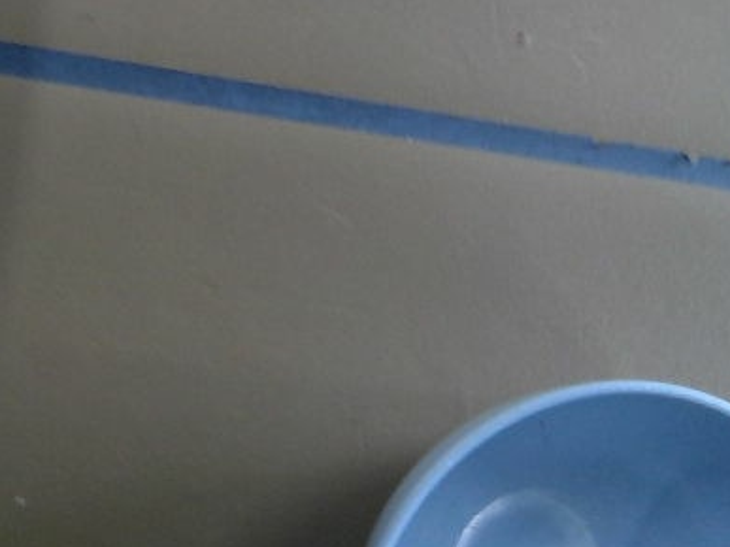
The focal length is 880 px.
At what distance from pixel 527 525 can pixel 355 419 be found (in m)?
0.061

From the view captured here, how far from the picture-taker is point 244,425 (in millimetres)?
259

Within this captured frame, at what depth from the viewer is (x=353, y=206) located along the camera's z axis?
0.266 meters

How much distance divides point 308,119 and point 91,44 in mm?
68

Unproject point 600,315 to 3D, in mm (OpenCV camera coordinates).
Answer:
(73, 13, 282)

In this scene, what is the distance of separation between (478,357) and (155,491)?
0.104 m

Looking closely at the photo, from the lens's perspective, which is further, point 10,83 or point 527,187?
point 527,187

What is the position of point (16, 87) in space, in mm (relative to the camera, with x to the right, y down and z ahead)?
(-101, -54, 245)

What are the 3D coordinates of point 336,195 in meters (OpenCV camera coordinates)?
(-0.009, -0.024, 0.264)

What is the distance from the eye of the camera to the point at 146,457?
0.253m

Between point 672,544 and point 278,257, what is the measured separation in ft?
0.476

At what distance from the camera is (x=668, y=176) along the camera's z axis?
287 mm

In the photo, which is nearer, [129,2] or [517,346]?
[129,2]

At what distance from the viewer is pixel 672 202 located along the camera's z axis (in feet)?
0.941

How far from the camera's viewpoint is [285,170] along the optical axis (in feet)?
0.857

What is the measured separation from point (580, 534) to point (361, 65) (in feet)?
0.520

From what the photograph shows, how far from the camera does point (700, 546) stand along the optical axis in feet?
0.891

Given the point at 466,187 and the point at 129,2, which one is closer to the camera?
the point at 129,2

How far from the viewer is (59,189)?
0.248 m

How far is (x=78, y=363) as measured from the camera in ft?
0.817
